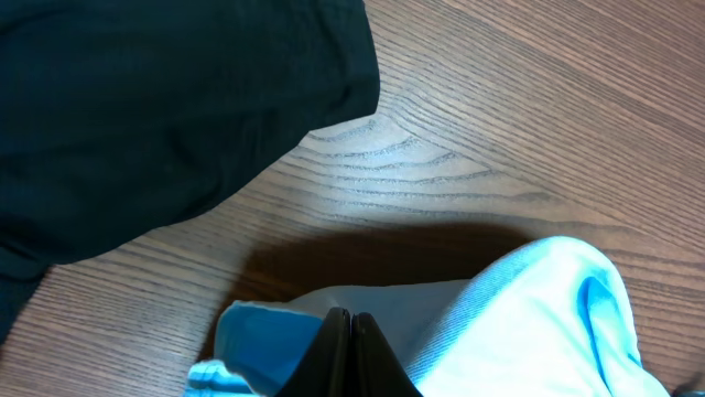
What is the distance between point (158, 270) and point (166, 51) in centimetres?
13.3

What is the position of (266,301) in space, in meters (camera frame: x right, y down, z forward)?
(-0.060, 0.070, 0.243)

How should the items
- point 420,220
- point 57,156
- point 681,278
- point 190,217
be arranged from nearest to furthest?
point 57,156
point 190,217
point 420,220
point 681,278

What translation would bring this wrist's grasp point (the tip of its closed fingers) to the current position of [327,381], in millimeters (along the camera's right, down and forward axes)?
(-3, -4, -36)

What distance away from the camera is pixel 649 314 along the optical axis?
0.994 ft

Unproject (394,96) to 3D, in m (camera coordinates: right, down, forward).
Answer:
(0.027, -0.069, 0.240)

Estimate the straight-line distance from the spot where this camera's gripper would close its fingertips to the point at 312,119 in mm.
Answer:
150

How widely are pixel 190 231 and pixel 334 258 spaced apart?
0.096 metres

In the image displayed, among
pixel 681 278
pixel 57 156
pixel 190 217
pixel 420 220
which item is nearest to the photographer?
pixel 57 156

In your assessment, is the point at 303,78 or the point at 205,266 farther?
the point at 205,266

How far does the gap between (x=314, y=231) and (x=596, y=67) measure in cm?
24.0

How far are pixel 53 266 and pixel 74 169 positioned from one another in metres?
0.073

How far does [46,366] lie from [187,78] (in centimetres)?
20.2

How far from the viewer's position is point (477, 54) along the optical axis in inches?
9.69

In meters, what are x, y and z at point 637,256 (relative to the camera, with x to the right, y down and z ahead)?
(0.234, 0.047, 0.293)

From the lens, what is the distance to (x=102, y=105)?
0.612 feet

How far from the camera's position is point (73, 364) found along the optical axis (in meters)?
0.226

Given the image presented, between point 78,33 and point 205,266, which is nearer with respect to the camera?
point 78,33

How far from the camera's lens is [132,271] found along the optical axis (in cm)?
22.5

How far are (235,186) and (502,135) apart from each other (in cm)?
18.8

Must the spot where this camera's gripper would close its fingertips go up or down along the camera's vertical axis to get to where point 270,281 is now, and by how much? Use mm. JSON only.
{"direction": "down", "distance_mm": 22}

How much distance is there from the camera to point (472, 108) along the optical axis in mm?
251

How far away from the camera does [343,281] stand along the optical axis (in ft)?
0.824

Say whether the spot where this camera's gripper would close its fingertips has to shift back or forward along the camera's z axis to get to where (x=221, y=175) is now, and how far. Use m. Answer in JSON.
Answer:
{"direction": "forward", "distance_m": 0.114}

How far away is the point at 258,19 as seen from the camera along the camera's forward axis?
0.658ft

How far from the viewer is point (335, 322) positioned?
0.083m
